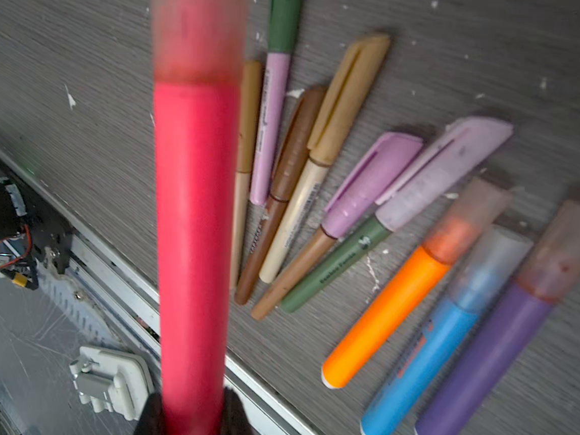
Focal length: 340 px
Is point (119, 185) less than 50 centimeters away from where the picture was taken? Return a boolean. true
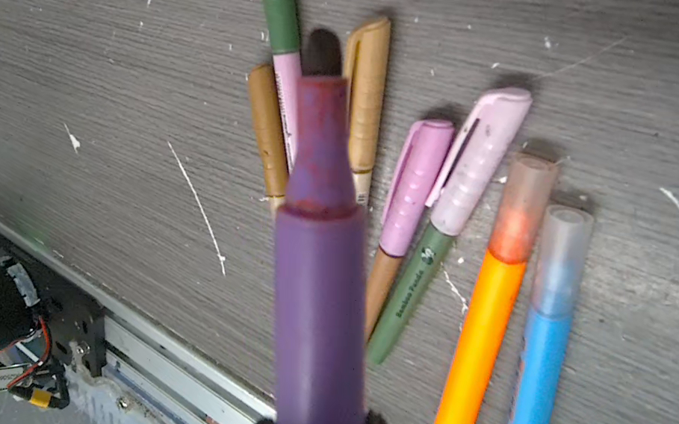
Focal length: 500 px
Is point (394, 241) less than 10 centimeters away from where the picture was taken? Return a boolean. false
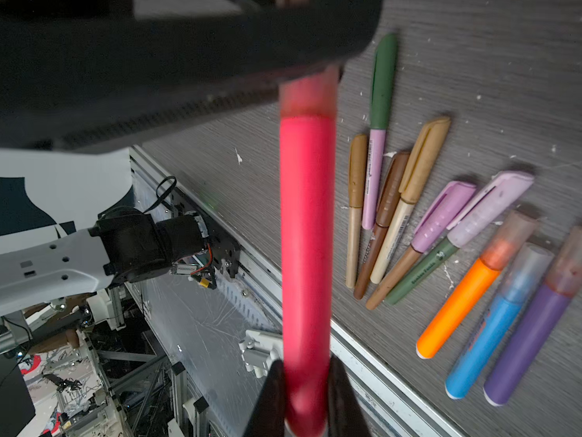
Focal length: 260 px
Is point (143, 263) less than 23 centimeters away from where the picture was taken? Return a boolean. false
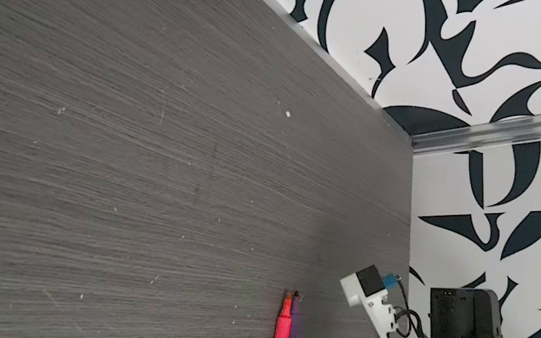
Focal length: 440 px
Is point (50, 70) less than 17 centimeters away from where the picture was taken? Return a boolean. false
